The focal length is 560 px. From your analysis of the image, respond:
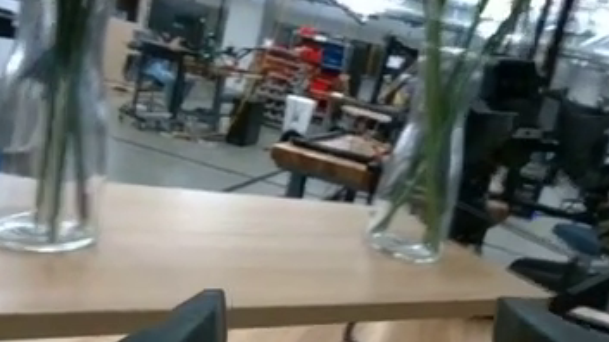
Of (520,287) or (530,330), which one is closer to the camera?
(530,330)

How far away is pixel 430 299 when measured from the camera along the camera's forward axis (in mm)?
321

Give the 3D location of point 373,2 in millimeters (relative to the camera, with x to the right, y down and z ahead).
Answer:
(528, -1268, 4375)

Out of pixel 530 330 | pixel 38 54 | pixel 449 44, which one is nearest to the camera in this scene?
pixel 530 330

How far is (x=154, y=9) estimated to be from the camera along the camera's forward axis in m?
4.454

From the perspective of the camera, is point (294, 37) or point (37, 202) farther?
point (294, 37)

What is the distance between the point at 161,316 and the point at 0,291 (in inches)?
2.52

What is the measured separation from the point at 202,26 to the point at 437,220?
431.7 centimetres

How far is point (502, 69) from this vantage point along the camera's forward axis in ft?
1.986

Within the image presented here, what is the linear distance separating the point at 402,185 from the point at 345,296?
117 millimetres

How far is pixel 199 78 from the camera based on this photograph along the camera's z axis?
14.851 ft

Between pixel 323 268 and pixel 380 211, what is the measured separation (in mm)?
86

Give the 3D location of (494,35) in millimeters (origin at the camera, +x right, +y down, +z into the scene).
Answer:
(122, -86, 363)

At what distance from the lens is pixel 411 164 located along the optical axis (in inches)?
15.11

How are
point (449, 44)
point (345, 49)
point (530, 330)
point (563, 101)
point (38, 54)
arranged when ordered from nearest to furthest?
point (530, 330) → point (38, 54) → point (449, 44) → point (563, 101) → point (345, 49)

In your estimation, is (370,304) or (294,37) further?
(294,37)

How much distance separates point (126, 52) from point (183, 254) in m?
4.517

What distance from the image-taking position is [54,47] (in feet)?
0.866

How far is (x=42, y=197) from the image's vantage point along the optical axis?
27.0cm

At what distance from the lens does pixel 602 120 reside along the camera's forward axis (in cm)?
55.3

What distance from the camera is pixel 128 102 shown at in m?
4.572

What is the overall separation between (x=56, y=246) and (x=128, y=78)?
4.519m

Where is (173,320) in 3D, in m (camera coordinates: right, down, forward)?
(-0.021, 0.024, 0.089)
